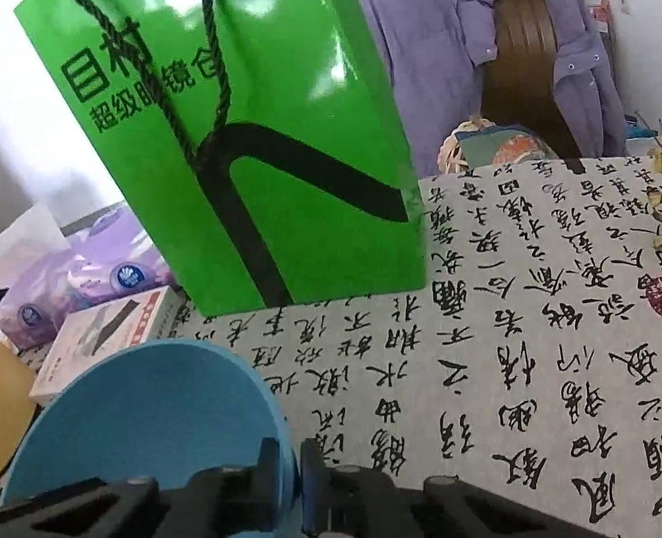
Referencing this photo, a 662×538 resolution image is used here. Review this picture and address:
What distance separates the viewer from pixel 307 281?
28.4cm

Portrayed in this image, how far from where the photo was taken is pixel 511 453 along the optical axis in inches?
6.80

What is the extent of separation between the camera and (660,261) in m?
0.223

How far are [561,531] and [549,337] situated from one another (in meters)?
0.172

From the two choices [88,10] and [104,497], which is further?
[88,10]

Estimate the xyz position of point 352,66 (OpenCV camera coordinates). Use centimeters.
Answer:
(1.2, -9.8, 19.4)

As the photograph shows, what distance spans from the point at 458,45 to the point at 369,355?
717 mm

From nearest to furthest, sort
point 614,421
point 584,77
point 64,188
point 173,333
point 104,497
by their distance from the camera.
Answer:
point 104,497
point 614,421
point 173,333
point 584,77
point 64,188

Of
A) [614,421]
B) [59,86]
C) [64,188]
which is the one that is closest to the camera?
[614,421]

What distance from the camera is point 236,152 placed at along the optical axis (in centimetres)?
23.3

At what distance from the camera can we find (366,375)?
0.233 meters

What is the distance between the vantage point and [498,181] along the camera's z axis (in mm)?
336

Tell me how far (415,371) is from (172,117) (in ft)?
0.625

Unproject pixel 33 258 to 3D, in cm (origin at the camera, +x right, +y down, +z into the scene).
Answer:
(-28.9, -2.2, 35.8)

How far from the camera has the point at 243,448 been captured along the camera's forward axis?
17.1 centimetres

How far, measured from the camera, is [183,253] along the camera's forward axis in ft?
0.941

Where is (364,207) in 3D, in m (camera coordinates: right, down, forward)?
(0.019, -0.035, 0.243)

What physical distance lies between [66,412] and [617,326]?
0.282 meters

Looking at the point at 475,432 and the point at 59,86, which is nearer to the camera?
the point at 475,432

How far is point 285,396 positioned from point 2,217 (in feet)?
13.170

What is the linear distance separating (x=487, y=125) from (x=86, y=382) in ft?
2.347

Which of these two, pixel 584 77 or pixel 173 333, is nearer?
pixel 173 333

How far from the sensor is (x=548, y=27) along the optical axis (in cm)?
64.0
